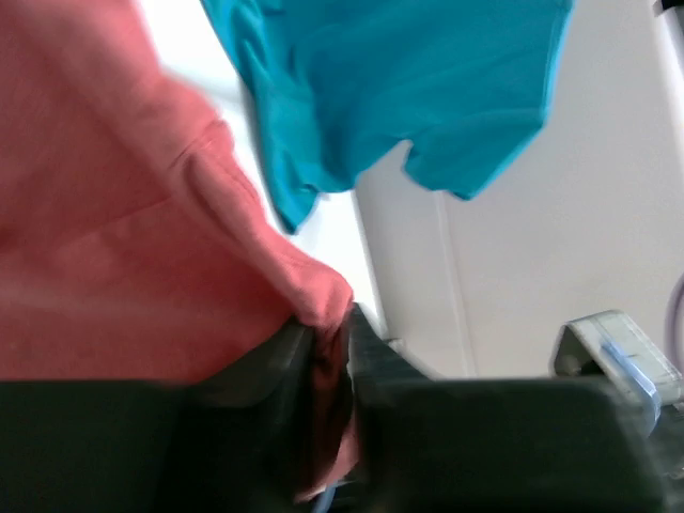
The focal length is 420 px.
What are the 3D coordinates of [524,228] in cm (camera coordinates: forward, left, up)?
(74.5, -32.0, 6.1)

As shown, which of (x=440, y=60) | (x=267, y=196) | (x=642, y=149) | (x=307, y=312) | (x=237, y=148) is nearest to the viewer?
(x=307, y=312)

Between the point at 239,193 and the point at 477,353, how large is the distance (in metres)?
0.772

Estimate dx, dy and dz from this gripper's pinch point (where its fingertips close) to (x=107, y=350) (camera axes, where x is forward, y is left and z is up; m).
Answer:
(0.004, 0.082, -0.016)

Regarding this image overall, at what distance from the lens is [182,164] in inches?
4.99

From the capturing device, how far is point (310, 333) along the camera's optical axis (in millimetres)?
116

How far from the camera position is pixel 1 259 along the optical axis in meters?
0.156

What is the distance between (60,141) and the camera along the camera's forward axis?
14.9 centimetres

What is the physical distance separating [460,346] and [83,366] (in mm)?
753

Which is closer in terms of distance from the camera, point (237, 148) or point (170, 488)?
point (170, 488)

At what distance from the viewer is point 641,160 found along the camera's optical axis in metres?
0.665

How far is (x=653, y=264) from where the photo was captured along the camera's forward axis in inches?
26.77

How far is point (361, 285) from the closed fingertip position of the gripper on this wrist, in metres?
0.597

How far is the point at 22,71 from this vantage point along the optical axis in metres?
0.143

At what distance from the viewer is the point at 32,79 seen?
14.3 centimetres

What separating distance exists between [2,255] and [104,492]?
0.172m

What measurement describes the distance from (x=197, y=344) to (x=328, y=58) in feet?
1.904

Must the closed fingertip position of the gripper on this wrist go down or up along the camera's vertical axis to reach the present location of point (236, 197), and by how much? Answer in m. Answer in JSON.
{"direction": "up", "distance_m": 0.035}

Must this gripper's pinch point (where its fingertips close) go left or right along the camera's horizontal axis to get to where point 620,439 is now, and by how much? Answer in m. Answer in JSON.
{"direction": "right", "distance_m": 0.026}

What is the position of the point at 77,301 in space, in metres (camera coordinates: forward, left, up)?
(0.154, 0.099, -0.015)

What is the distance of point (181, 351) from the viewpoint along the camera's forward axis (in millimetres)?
152

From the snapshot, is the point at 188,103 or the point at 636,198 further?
the point at 636,198

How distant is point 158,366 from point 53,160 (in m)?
0.084

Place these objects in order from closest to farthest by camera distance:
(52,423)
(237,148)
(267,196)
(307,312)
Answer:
(52,423) < (307,312) < (237,148) < (267,196)

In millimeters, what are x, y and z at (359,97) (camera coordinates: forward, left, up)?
(599, -21, 236)

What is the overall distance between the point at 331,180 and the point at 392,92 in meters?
0.150

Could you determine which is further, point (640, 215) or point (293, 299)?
point (640, 215)
